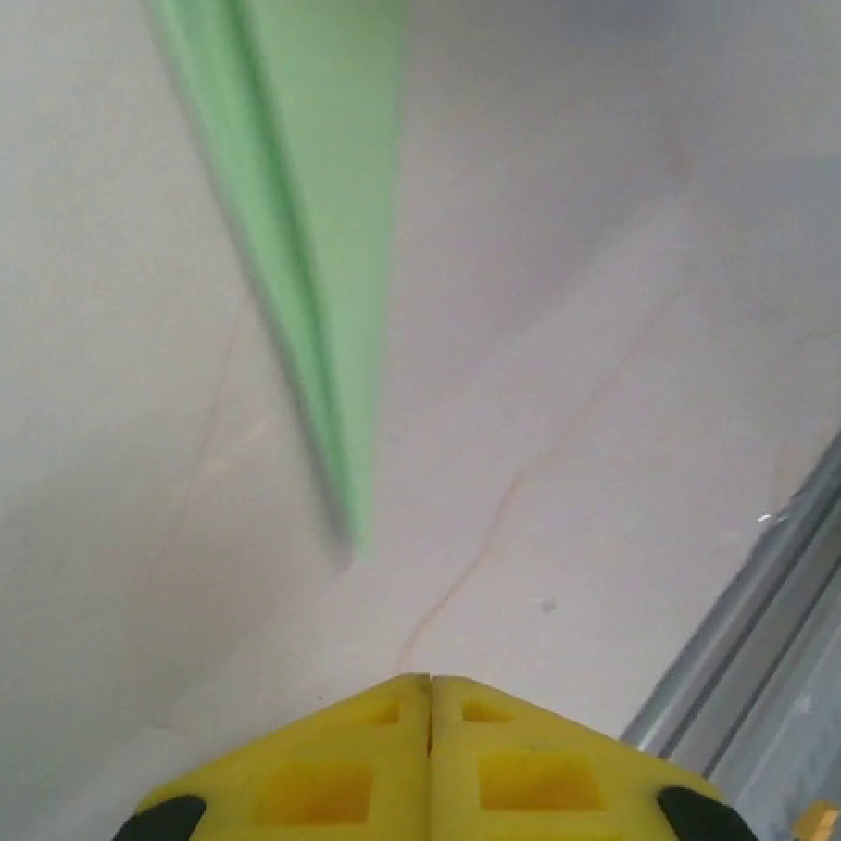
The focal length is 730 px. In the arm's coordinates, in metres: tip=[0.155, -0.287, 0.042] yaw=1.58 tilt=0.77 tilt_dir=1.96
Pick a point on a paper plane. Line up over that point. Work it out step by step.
Paper plane: pixel (317, 260)
Where the gripper would land: (308, 641)
Gap right in the picture ≈ 0.004 m
Gap up in the picture ≈ 0.058 m
Picture right, in the arm's axes = (cos(yaw), sin(yaw)) = (cos(1.58), sin(1.58)) = (-0.009, 1.000)
Picture up, in the arm's axes = (-sin(yaw), cos(yaw)) = (-1.000, -0.009)
Move = gap right × picture right + gap up × picture up = 0.004 × (-0.009, 1.000) + 0.058 × (-1.000, -0.009) = (-0.058, 0.003) m
Target = tip + move = (0.155, -0.287) + (-0.058, 0.003) = (0.097, -0.284) m
Distance to move = √((-0.058)² + 0.003²) = 0.058 m
Lined up before the move (within 0.02 m)? 0.058 ≥ 0.02, so no
